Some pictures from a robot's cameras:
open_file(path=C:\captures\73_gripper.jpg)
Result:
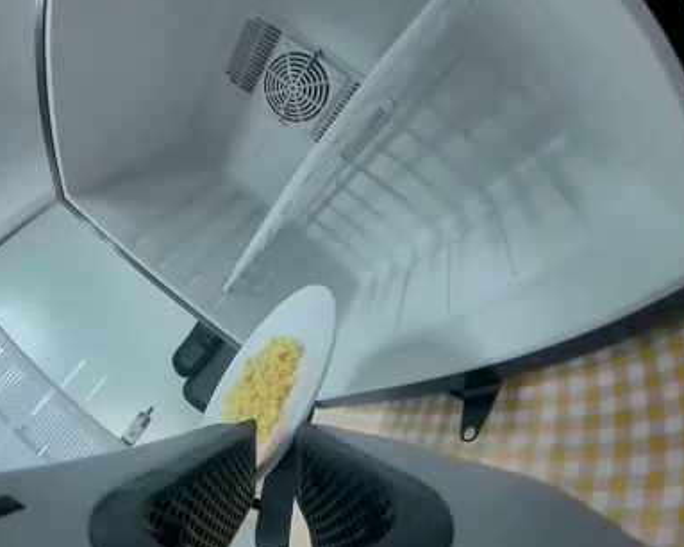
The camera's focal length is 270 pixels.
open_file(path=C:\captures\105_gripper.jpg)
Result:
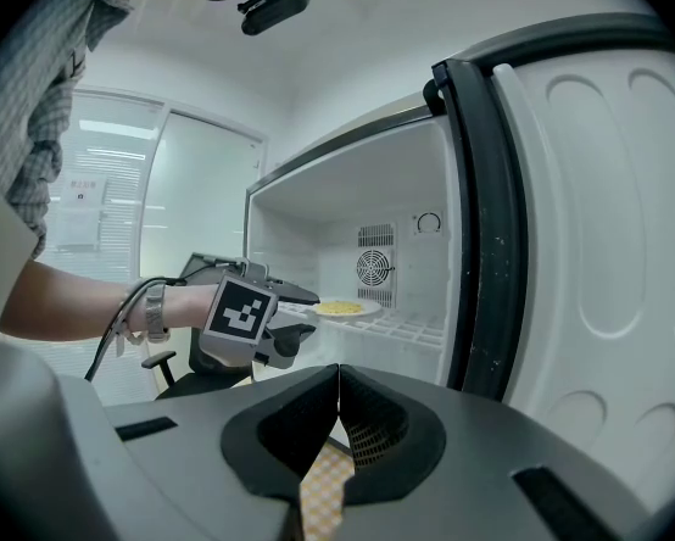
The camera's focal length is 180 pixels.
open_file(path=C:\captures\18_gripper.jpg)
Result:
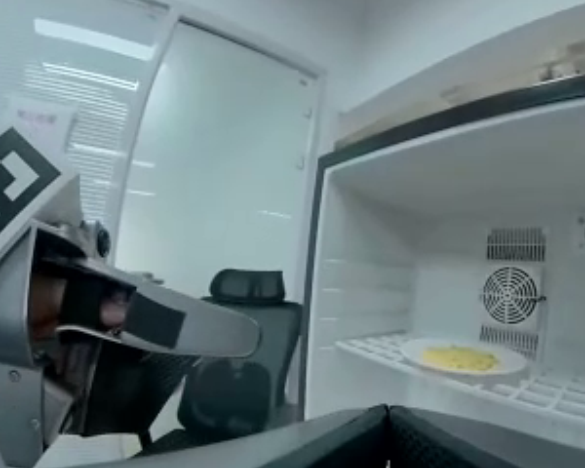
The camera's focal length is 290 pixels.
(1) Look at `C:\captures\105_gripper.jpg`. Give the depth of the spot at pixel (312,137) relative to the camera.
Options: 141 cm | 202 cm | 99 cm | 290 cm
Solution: 141 cm
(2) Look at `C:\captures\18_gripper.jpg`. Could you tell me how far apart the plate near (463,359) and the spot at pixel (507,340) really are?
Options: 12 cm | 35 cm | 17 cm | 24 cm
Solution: 12 cm
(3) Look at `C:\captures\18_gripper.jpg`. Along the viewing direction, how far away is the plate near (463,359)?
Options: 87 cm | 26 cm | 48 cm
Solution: 26 cm
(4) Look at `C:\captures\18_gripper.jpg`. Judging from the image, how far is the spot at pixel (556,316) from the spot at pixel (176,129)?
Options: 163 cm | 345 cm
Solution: 163 cm
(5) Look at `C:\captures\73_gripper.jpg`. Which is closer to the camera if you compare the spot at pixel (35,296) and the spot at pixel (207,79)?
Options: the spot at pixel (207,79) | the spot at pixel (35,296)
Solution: the spot at pixel (207,79)
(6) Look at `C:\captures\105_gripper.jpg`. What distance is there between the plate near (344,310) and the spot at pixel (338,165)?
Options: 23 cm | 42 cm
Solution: 23 cm
